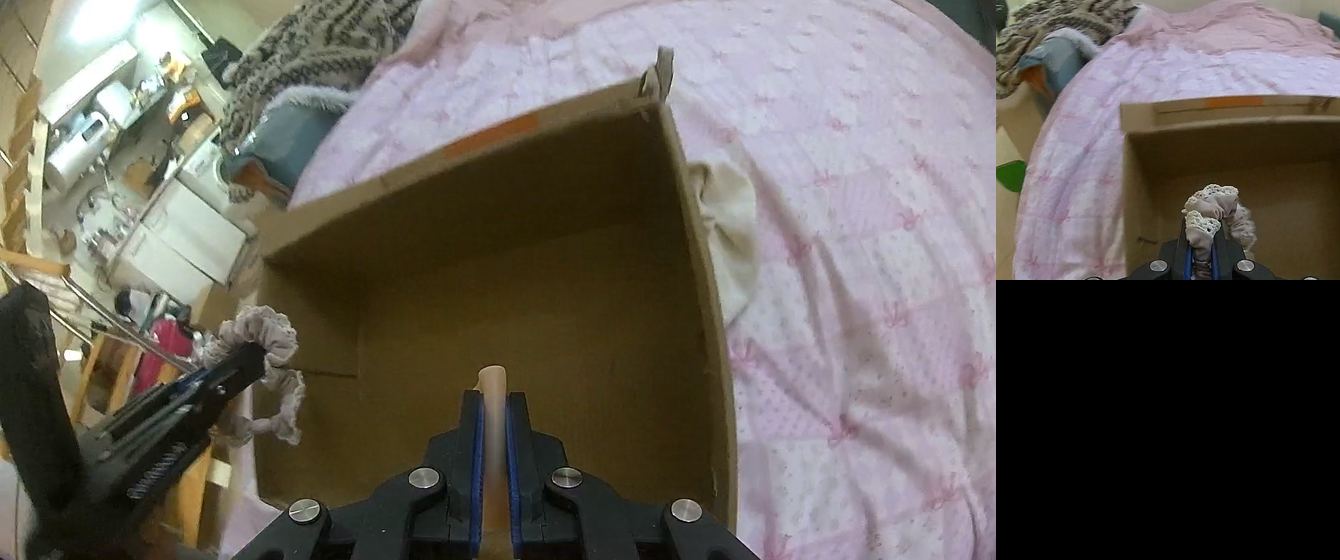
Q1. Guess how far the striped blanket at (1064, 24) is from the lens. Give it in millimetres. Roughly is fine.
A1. about 491 mm

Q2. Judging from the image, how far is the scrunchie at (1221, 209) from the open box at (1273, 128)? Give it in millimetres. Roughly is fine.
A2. about 99 mm

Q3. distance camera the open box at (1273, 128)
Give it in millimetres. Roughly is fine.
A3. about 171 mm

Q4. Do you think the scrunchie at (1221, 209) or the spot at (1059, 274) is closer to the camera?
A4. the scrunchie at (1221, 209)

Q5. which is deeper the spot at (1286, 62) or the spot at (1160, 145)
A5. the spot at (1286, 62)

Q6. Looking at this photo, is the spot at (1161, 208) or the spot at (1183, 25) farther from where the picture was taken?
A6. the spot at (1183, 25)

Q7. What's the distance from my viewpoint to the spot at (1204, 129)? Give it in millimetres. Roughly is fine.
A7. about 172 mm

